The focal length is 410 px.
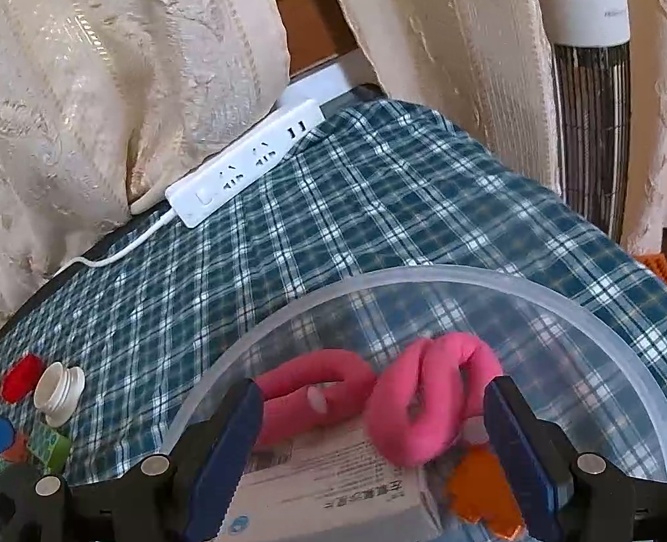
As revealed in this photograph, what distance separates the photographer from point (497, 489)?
0.11 metres

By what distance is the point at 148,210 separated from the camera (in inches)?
18.82

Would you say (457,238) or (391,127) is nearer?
(457,238)

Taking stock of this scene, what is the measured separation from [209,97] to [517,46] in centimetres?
30.5

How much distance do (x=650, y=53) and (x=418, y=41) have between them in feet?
1.36

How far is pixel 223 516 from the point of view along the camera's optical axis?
78 mm

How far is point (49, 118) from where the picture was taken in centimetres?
32.8

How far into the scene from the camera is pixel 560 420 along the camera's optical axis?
14.3 centimetres

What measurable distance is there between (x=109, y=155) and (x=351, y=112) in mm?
275

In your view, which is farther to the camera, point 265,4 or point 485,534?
point 265,4

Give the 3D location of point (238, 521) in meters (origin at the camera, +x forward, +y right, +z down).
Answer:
(0.132, -0.039, 0.096)

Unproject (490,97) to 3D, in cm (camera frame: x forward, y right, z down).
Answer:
(41.0, 17.5, -20.1)

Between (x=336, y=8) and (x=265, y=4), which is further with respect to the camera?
(x=336, y=8)

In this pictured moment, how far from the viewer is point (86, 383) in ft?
1.00

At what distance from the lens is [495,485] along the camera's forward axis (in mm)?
111

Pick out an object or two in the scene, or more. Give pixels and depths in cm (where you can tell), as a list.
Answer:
- clear bowl (549, 362)
- pink foam curler (426, 406): 12.5 cm
- white box (334, 504): 12.3 cm

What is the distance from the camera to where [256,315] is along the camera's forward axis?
26.6 centimetres

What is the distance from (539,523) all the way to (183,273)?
33.8 cm
